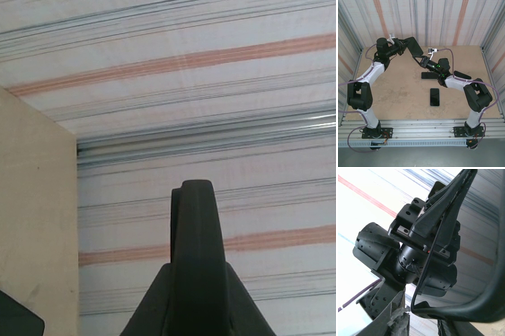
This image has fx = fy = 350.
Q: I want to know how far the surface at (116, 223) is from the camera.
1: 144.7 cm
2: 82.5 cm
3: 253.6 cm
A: 2
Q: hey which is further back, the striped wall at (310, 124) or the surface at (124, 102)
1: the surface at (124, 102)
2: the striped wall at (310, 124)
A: 2
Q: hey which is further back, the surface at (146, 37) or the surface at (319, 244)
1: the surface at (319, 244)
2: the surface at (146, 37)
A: 1
